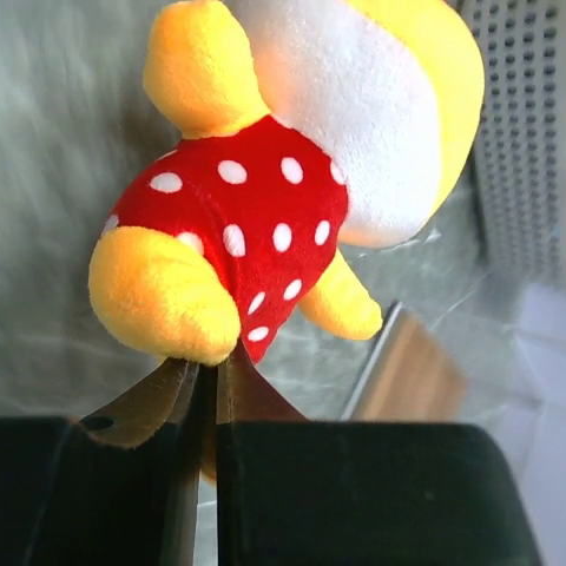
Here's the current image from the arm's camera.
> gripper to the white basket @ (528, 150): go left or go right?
It's right for the white basket @ (528, 150).
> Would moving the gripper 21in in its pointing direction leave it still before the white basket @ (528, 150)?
no
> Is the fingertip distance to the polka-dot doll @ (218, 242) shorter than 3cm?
no
